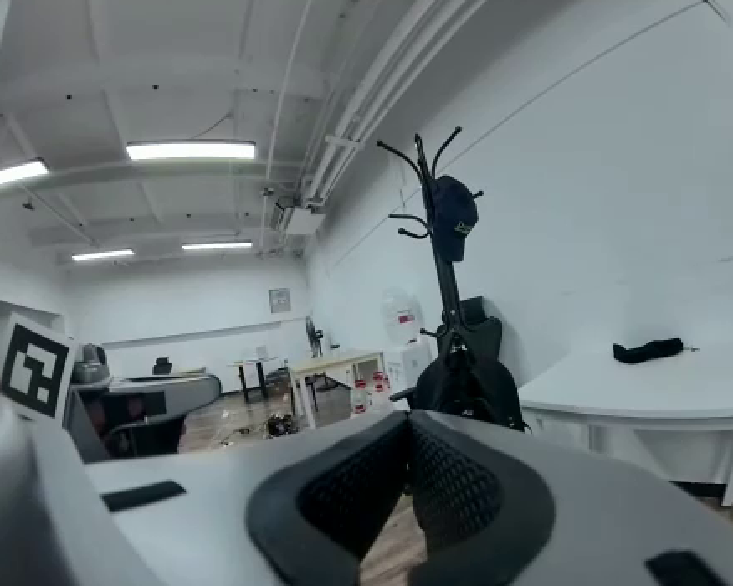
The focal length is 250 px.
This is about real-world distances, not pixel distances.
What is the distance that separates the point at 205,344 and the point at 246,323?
3.002 ft

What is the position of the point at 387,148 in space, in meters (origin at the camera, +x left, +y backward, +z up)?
(-0.056, -0.771, 0.480)

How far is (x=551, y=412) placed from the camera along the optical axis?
60.0cm

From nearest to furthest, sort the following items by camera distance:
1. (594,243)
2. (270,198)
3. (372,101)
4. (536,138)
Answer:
(594,243), (536,138), (372,101), (270,198)

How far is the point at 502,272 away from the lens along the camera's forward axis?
4.342 feet

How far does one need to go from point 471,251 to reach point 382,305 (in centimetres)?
92.0

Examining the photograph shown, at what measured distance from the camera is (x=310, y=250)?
5.332 metres

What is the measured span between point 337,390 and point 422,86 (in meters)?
4.122

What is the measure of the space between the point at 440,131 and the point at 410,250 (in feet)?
3.275

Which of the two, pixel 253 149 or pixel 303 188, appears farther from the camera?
pixel 303 188

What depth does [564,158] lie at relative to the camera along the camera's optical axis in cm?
90.1

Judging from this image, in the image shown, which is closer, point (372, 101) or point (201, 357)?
point (372, 101)

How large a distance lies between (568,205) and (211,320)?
222.27 inches

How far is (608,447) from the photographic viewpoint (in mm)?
763

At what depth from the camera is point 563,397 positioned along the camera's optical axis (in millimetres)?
582

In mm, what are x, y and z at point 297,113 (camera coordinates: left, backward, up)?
(849, -2525, 2006)

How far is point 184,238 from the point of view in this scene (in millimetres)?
4327

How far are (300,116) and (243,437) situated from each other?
3677 millimetres

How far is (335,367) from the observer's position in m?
2.566

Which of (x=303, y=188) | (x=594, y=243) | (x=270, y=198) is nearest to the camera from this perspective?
(x=594, y=243)

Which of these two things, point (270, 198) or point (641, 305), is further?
point (270, 198)

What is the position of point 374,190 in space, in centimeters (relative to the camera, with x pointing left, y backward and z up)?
(-6.0, -266.9, 112.7)

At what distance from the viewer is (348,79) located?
2023mm
